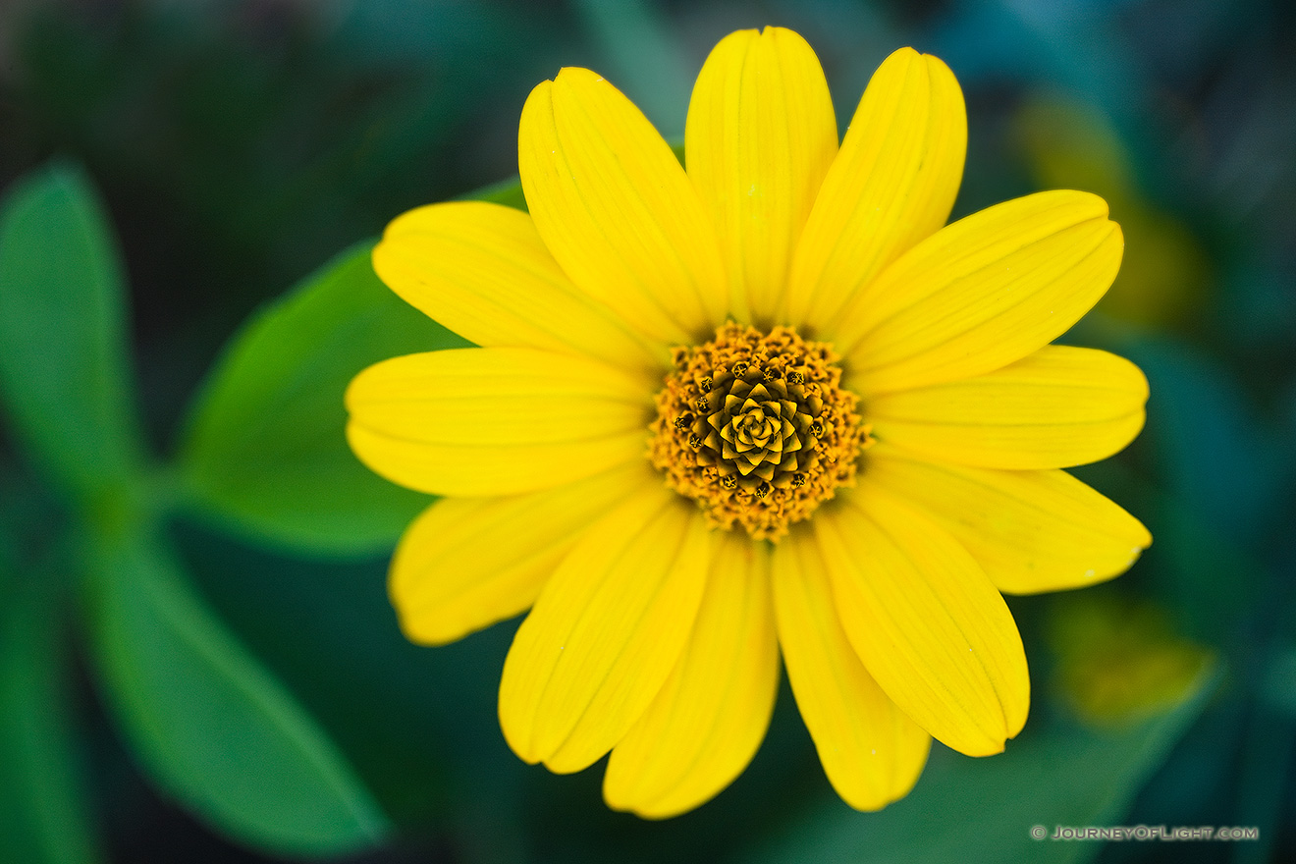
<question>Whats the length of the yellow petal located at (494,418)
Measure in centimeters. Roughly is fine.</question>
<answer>2 centimeters.</answer>
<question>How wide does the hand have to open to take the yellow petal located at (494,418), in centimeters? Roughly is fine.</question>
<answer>1 centimeter.</answer>
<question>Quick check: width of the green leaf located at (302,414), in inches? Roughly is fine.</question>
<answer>1 inch.</answer>
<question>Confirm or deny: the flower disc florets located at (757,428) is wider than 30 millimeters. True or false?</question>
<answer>False.</answer>
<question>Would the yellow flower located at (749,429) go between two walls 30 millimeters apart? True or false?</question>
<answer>False.</answer>
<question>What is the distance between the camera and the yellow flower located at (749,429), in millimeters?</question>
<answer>104 millimeters.</answer>
